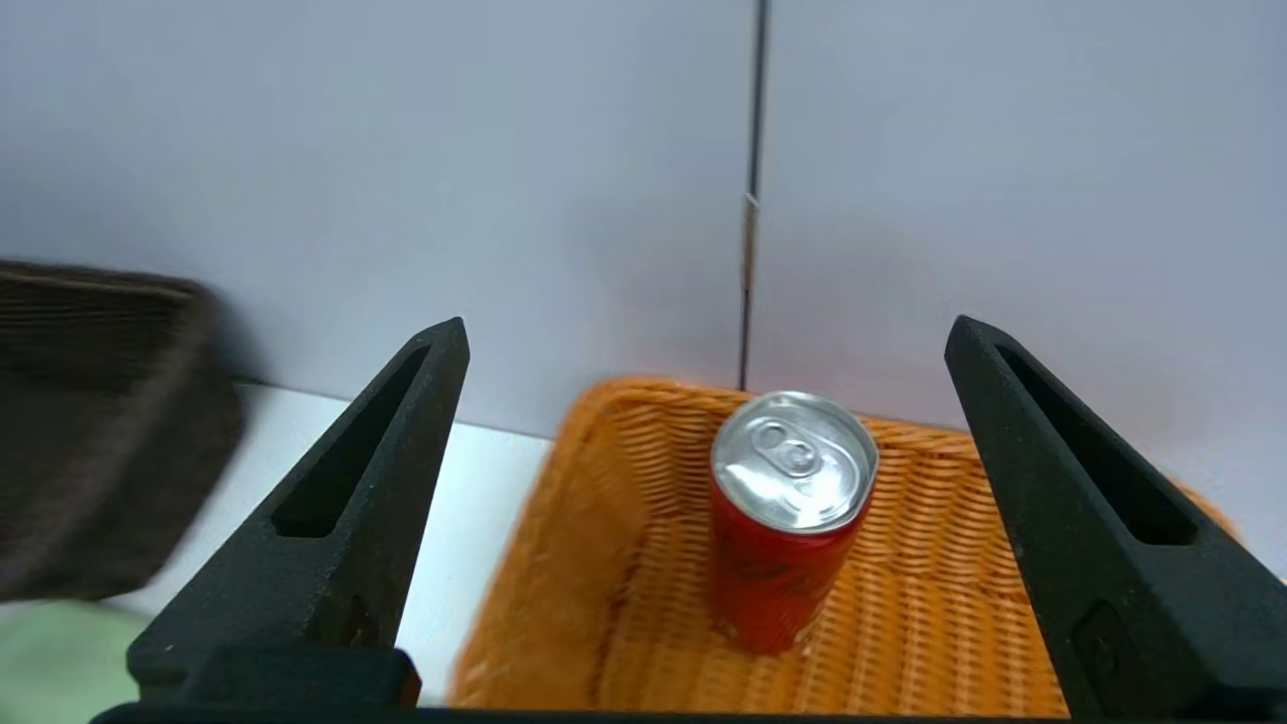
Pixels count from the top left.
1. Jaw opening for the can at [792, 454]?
Around 5 centimetres, I'd say.
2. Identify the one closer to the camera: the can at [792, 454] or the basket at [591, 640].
The can, I think.
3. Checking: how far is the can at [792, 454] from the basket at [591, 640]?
roughly 16 centimetres
